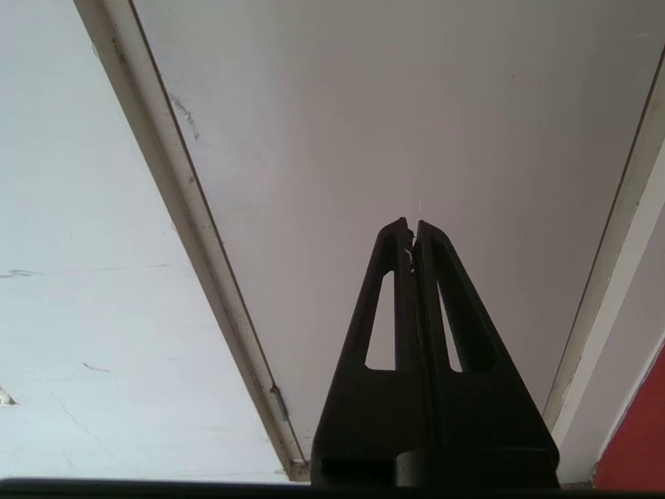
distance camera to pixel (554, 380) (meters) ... 0.790
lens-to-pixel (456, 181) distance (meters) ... 0.553
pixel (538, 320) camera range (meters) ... 0.693
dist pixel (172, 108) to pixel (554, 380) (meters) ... 0.760
